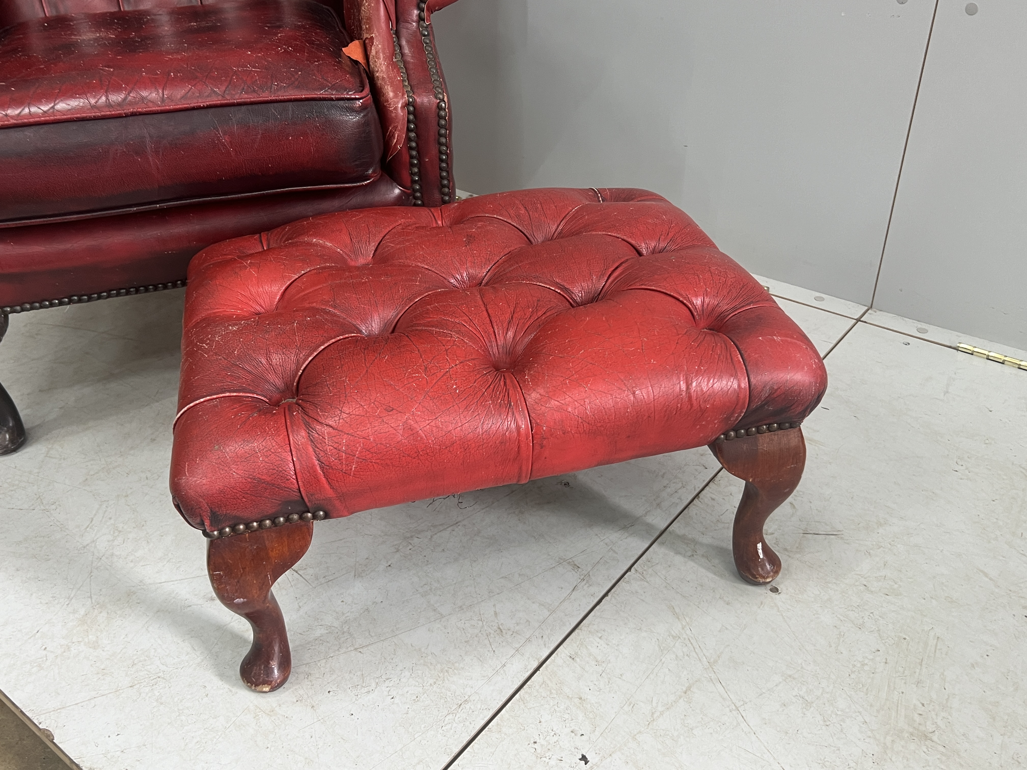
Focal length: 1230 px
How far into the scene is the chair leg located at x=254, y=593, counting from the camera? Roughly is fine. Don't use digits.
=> one hundred twenty centimetres
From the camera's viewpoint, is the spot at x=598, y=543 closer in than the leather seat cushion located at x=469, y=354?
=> nope
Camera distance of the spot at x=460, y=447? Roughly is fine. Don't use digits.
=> one hundred fifteen centimetres
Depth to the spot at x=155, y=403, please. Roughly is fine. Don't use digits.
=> one hundred seventy-three centimetres
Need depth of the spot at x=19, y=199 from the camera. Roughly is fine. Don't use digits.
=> one hundred forty-four centimetres
